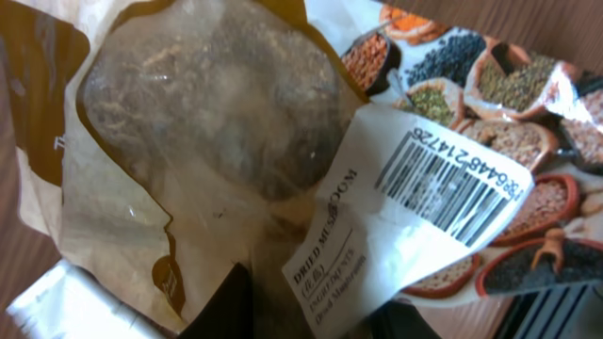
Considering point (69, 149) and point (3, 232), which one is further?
point (3, 232)

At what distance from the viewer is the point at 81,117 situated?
0.132 m

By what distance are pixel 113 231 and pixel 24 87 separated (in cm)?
7.7

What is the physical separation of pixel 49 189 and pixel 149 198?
4.9 cm

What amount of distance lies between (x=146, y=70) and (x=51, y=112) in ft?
0.162

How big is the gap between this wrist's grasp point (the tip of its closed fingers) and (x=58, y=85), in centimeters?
13.5

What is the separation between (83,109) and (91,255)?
2.52 inches

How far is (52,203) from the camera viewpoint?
0.441ft

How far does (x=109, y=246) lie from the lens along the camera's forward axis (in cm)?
13.0

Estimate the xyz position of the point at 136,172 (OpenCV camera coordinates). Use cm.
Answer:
(-7.1, 0.1, 12.9)

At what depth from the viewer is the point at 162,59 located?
12.7 centimetres

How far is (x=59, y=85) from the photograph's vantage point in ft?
0.440

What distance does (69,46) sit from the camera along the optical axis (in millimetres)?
134

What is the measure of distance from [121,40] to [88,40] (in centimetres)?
1.6

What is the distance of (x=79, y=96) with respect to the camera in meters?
0.132

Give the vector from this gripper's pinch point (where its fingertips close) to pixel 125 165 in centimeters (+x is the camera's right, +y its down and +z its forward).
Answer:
(-7.5, -3.6, 3.5)

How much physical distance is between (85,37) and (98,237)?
8.8 cm

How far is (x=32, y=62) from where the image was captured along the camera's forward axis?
0.441ft

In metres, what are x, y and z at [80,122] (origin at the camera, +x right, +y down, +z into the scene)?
(-0.097, -0.021, 0.132)

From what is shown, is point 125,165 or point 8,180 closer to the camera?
point 125,165

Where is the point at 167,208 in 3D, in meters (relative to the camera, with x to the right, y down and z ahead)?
(-0.056, 0.016, 0.125)

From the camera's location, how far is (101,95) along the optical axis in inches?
5.13

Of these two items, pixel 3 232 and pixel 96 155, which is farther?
pixel 3 232
